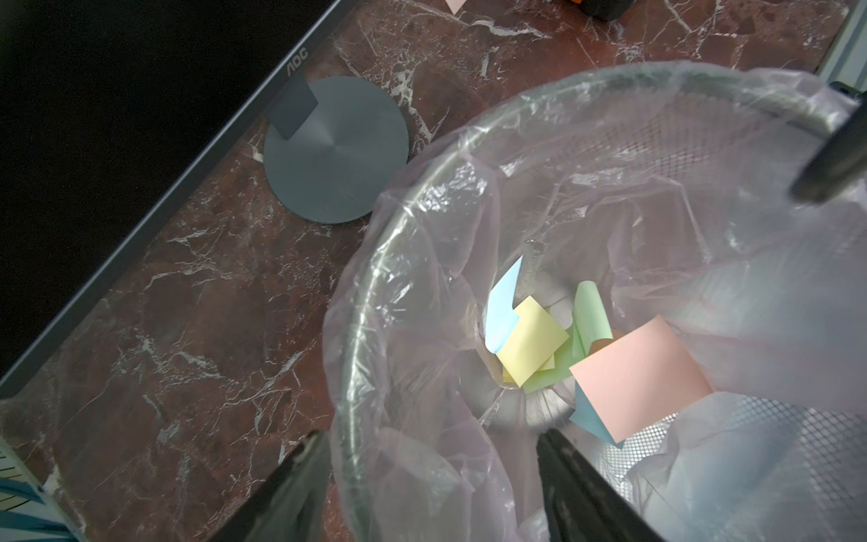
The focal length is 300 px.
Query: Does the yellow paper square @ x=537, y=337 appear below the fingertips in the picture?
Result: no
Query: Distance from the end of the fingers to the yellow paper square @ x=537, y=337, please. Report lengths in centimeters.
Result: 21.6
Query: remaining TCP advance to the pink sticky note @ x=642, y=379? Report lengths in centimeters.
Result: 9.1
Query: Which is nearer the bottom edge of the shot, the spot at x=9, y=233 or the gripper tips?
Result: the gripper tips
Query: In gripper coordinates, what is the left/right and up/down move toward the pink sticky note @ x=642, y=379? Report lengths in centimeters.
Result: right 14.4, down 6.8
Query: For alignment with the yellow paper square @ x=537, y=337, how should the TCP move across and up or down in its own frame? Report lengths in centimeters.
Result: right 9.9, down 9.5
